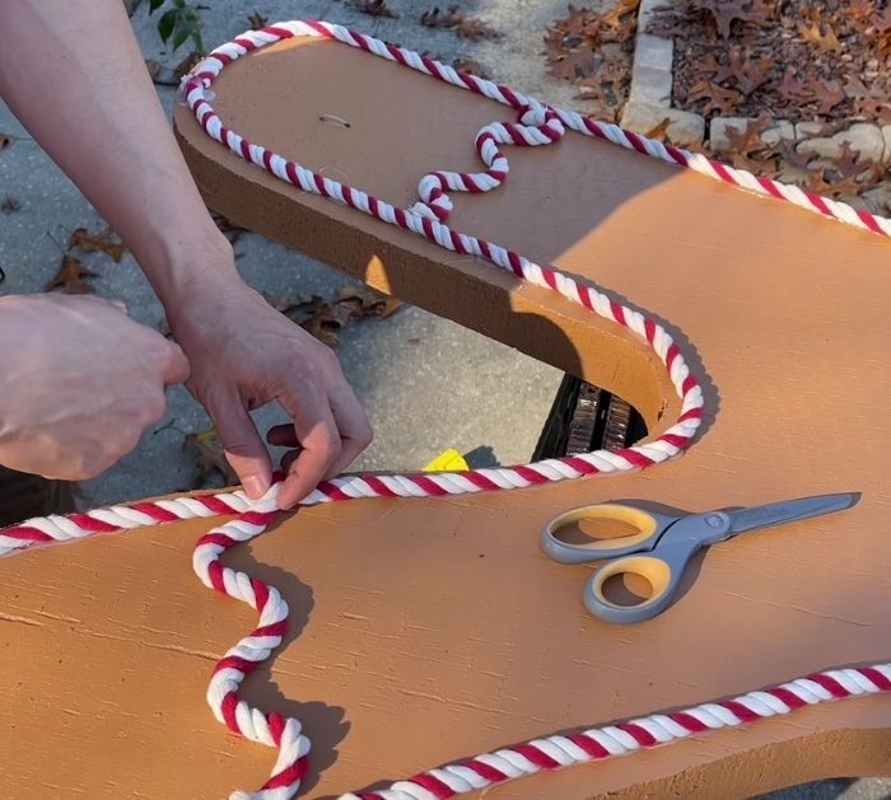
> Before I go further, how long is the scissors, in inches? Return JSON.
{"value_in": 7.7}
